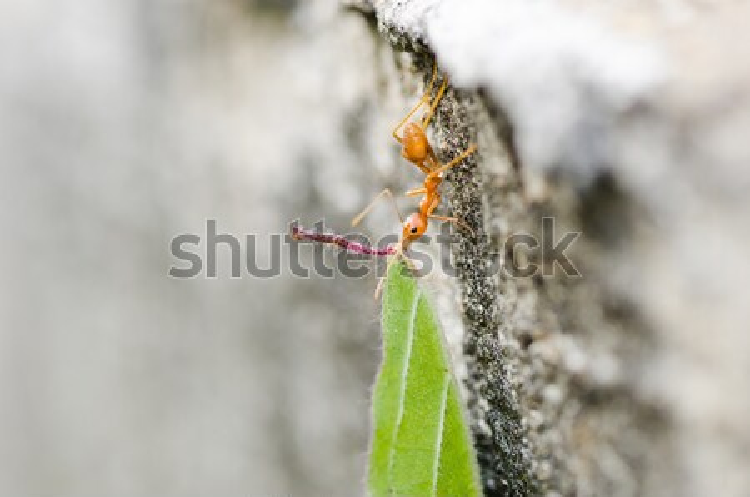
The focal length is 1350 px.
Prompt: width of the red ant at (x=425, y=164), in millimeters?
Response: 6

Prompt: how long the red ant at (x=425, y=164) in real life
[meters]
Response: 0.013

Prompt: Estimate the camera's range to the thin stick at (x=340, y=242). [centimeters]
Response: 9.8

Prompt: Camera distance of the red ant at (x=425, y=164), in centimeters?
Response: 8.9

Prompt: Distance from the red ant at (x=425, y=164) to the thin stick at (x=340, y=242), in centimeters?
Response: 1.2

